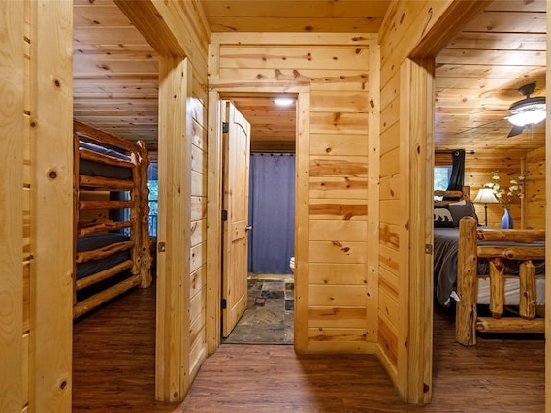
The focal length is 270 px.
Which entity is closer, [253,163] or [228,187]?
[228,187]

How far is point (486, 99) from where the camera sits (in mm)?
3209

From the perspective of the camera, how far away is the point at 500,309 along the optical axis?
2.26 meters

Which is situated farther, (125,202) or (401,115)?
(125,202)

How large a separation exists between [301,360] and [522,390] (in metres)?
1.42

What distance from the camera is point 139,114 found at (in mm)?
3980

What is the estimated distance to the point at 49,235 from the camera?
75cm

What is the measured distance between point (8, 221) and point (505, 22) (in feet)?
9.66

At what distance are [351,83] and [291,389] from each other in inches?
86.0

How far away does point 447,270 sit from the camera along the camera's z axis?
2.57 m

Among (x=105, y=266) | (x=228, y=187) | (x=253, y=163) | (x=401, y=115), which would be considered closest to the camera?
(x=401, y=115)

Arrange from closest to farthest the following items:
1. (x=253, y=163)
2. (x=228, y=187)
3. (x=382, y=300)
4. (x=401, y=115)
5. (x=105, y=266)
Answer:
(x=401, y=115) < (x=382, y=300) < (x=228, y=187) < (x=105, y=266) < (x=253, y=163)

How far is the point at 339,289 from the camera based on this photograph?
2.11 metres

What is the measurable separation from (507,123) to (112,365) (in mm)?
5478

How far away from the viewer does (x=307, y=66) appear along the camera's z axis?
2110mm

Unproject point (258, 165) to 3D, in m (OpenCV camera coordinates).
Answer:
(-0.29, -0.70, 4.64)

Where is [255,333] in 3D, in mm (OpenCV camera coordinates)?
(-174, 1119, 2413)

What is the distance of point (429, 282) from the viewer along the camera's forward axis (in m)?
1.54

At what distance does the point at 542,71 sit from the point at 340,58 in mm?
2089

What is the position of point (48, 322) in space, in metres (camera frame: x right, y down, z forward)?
(-0.60, 0.31, 0.74)

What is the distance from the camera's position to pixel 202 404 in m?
1.58

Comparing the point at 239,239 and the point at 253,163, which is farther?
the point at 253,163

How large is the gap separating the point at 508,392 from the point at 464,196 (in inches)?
158
